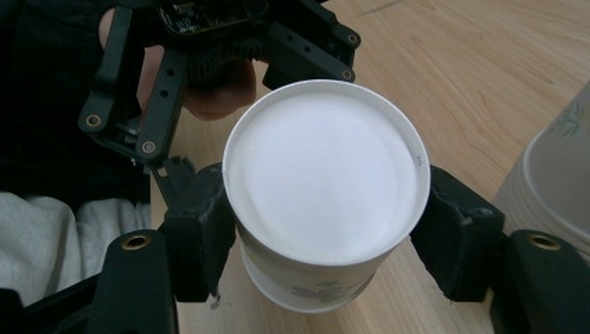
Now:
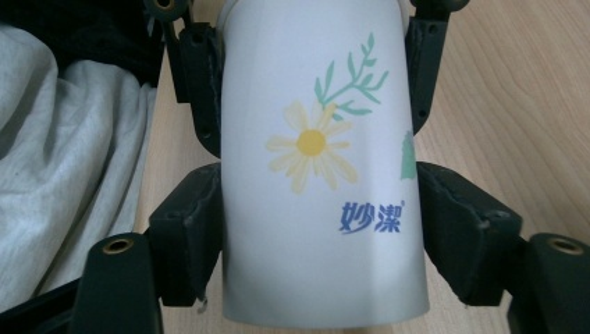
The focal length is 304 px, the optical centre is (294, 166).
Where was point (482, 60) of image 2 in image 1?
hidden
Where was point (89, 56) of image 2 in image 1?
[93, 197]
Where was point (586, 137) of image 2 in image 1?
[446, 169]
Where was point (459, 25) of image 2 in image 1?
hidden
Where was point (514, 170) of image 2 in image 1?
hidden
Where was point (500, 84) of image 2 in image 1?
hidden
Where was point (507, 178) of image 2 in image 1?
hidden
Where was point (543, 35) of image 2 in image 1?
[408, 102]
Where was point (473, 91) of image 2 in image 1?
hidden
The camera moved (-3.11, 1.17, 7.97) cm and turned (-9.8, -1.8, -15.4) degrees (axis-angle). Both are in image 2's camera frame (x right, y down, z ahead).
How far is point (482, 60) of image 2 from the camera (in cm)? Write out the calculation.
Same point in image 1: hidden, so can't triangulate
Depth ≈ 21.2 cm
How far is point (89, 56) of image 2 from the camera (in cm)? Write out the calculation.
Same point in image 1: (93, 197)
Lens distortion: small
Without the rotation = (93, 197) rotated by (9.8, 1.8, 15.4) degrees = (110, 93)
Shift in y = 93 − 56 = 37 px
Pixels from centre = 93 − 166 = -73 px
Depth = (focal length × move down − pixels from centre × move ahead) ÷ shift = (304 × 1.17 − (-73) × 7.97) ÷ 37 = (355.68 − (-581.81)) ÷ 37 = 937.49 ÷ 37 = 25.3 cm
